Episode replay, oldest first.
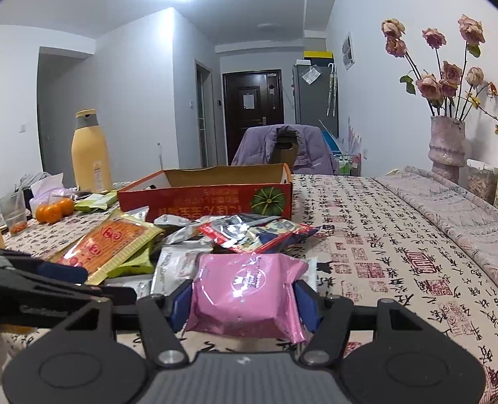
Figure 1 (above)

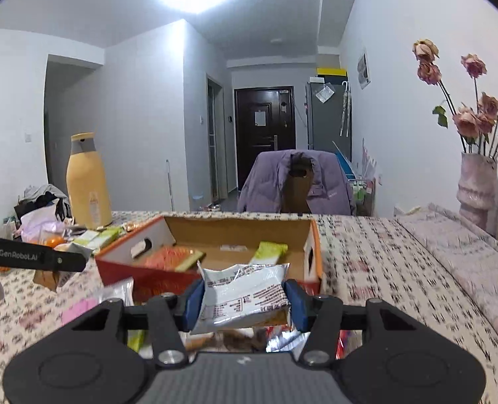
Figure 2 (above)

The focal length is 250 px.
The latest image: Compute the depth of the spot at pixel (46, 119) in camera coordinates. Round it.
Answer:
about 314cm
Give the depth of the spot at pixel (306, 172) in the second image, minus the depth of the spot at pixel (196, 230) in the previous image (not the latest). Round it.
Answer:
96cm
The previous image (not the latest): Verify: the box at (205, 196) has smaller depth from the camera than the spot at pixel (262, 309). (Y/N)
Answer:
N
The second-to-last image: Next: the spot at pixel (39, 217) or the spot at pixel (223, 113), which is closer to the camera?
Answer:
the spot at pixel (39, 217)
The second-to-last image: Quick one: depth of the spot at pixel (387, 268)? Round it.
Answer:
about 26cm
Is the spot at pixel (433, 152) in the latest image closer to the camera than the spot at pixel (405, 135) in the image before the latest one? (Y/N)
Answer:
Y
